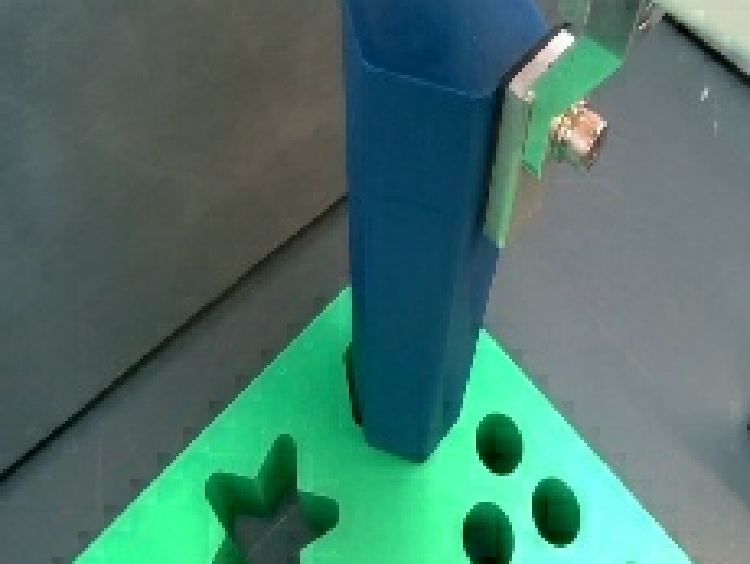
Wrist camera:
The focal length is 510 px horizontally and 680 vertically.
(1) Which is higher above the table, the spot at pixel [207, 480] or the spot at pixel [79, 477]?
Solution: The spot at pixel [207, 480].
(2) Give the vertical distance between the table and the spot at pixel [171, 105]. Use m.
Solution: 0.075 m.
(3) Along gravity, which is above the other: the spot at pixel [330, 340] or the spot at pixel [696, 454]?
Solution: The spot at pixel [330, 340].
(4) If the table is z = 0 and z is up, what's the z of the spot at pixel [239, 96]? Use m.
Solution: 0.066 m.
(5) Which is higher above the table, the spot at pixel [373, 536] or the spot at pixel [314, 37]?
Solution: The spot at pixel [314, 37].
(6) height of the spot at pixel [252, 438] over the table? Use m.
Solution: 0.048 m.
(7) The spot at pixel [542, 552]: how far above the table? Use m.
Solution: 0.048 m.
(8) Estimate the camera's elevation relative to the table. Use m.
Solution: 0.269 m.
